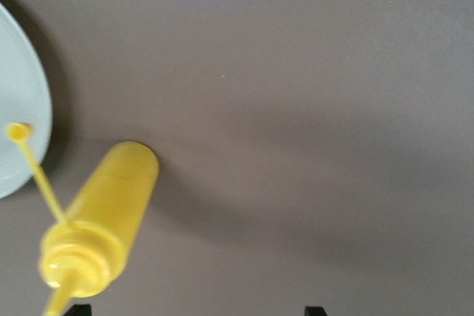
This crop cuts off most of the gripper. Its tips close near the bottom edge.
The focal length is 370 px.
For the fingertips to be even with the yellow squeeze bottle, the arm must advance 3.7cm.
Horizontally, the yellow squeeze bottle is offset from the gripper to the left.
